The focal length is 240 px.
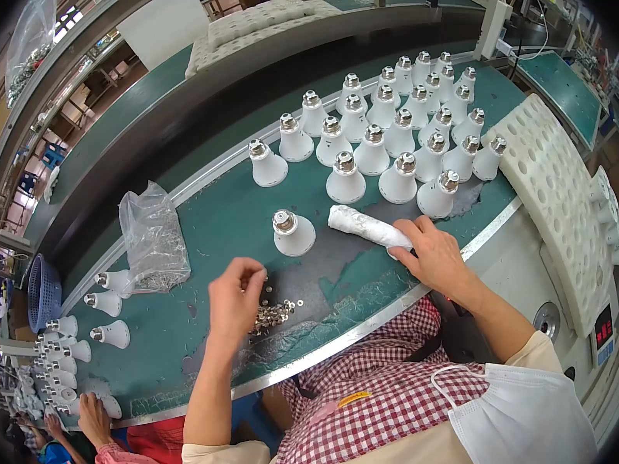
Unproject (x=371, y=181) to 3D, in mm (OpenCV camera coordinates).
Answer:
(104, -84, 382)

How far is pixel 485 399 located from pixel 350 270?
0.26m

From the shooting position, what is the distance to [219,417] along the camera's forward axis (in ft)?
0.72

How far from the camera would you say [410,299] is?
0.32 meters

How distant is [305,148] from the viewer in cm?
40.6

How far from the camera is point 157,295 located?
37.9 cm

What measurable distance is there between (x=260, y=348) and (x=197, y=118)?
0.57 meters

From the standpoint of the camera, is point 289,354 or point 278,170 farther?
point 278,170

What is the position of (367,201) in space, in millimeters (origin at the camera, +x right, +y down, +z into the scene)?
(94, -50, 373)

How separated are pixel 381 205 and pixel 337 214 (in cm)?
8.2

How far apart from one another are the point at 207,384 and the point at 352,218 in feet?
0.97

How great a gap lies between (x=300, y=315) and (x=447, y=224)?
275mm

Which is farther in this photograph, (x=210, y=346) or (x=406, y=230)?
(x=406, y=230)

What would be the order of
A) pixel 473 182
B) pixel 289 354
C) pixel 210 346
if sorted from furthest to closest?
1. pixel 473 182
2. pixel 289 354
3. pixel 210 346

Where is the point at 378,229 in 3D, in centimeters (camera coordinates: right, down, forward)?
(9.8, -0.4, 32.5)

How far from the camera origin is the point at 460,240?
12.94 inches

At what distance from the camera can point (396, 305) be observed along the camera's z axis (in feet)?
1.05

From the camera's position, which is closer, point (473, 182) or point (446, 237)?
point (446, 237)

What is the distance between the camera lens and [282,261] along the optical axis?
1.197 ft

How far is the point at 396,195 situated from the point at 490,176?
0.21 m

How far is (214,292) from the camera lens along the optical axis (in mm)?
259

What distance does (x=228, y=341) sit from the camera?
0.792ft

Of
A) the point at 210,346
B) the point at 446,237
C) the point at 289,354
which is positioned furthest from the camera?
the point at 289,354
